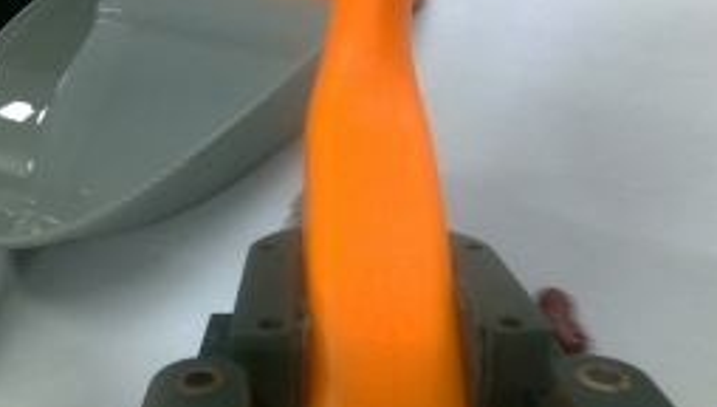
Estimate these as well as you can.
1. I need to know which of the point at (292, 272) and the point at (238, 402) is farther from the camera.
the point at (292, 272)
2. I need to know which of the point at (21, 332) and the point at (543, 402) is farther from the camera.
the point at (21, 332)
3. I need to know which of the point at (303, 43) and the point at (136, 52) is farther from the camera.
the point at (136, 52)
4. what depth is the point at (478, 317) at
approx. 7.7 centimeters
